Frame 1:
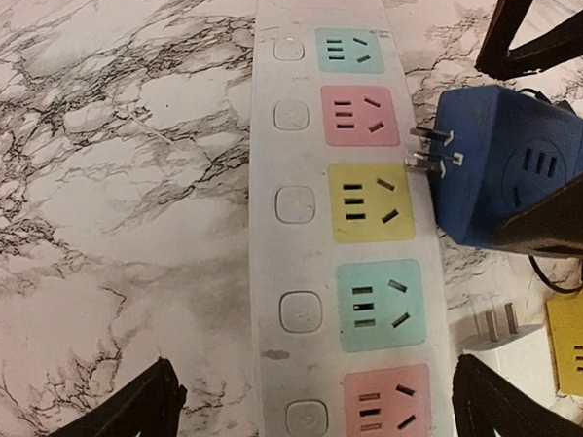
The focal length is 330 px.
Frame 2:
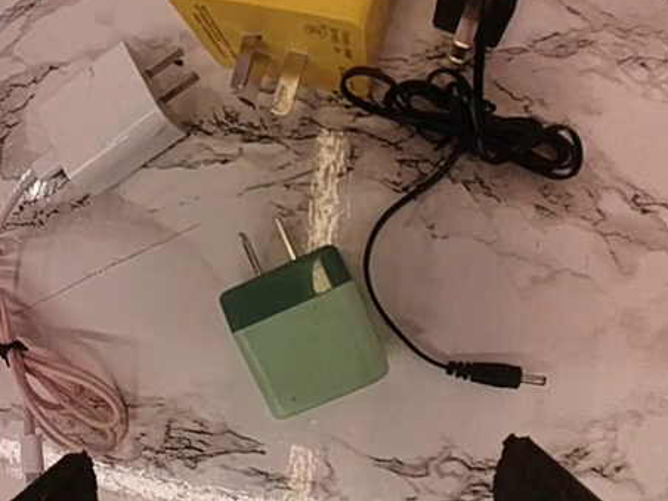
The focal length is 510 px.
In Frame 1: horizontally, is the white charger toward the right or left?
Right.
